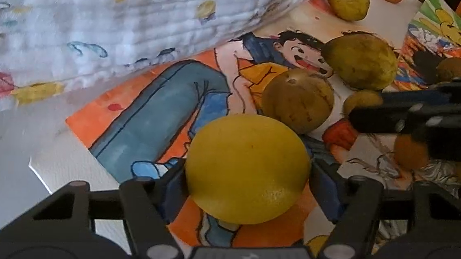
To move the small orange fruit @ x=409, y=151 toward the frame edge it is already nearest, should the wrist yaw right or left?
Left.
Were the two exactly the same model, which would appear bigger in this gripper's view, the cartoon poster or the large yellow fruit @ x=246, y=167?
The large yellow fruit.
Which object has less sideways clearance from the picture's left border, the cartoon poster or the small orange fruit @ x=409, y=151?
The cartoon poster.
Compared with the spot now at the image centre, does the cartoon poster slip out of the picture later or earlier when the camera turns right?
Earlier.
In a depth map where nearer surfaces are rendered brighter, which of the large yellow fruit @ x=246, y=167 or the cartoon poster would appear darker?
The cartoon poster.
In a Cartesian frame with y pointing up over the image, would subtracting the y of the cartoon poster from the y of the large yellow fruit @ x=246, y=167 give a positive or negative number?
Negative.
